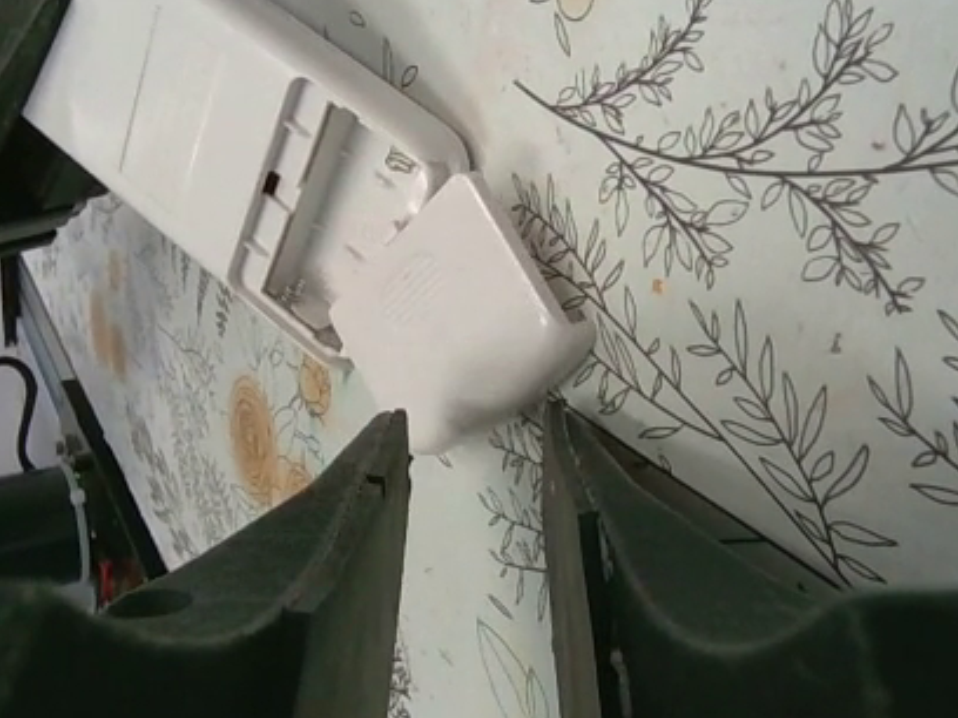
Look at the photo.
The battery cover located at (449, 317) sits 20 mm from the gripper's fingertips.
